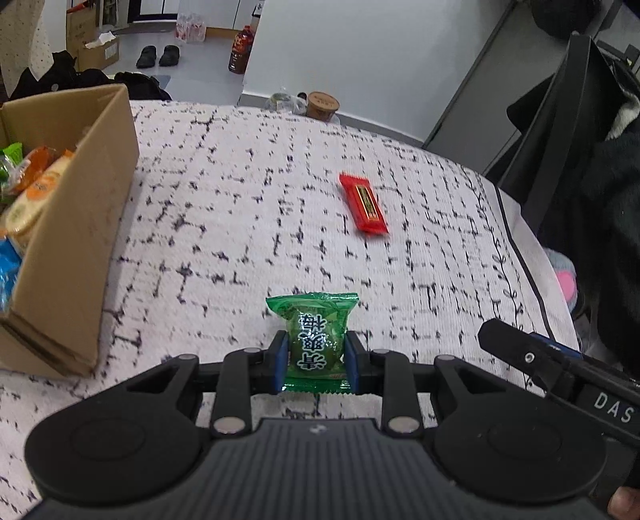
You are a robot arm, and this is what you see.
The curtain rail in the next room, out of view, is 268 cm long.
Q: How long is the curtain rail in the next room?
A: 268 cm
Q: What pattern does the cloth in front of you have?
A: Dark broken lines on white
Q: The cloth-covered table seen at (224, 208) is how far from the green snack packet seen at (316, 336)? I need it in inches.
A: 6.2 inches
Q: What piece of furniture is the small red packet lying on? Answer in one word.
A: Table
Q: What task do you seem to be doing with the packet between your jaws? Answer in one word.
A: Grasping
